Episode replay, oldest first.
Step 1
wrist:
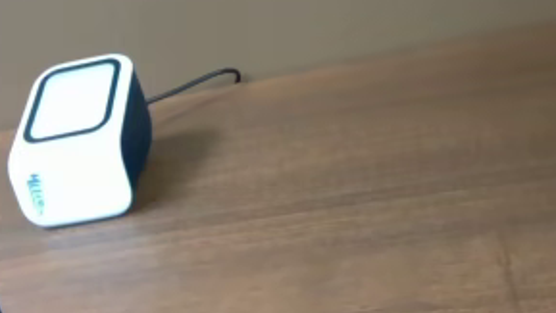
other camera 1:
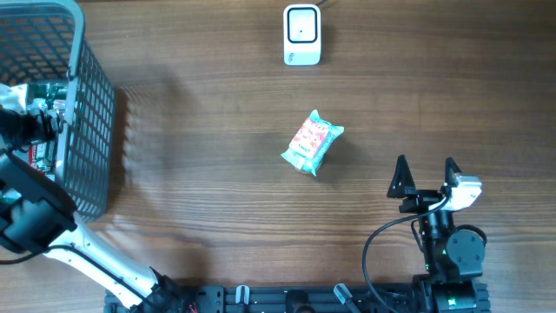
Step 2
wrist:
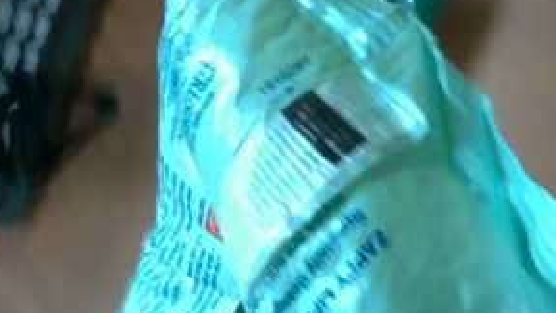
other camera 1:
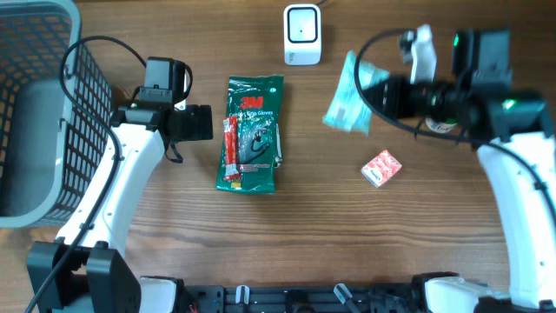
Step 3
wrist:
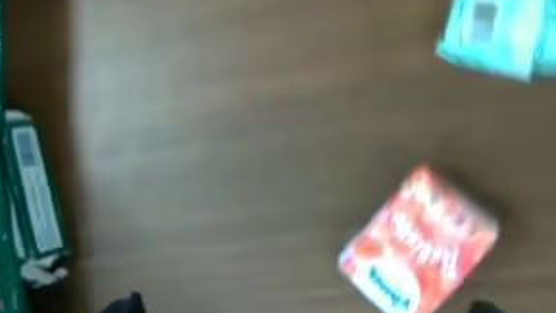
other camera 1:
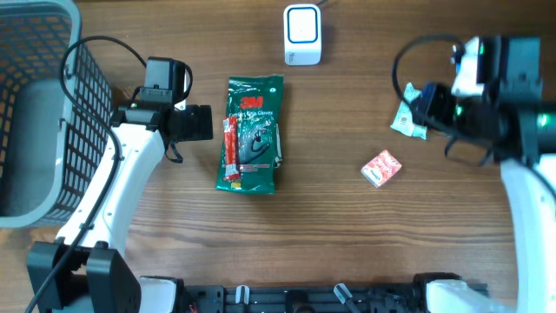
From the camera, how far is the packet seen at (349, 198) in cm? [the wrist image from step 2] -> 7.2
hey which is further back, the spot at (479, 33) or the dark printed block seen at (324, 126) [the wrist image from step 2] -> spot at (479, 33)
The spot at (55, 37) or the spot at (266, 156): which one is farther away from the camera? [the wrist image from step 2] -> spot at (55, 37)
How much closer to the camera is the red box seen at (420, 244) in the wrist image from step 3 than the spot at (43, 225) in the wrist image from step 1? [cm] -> 15.7
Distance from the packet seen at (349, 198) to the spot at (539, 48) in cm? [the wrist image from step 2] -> 34.8
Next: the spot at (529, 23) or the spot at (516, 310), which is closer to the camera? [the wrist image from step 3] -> spot at (529, 23)
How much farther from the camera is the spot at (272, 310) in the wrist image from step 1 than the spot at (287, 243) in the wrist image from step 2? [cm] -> 28.8
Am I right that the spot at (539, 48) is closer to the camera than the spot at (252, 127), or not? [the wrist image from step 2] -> no
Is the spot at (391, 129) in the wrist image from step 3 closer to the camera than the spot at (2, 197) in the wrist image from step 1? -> yes
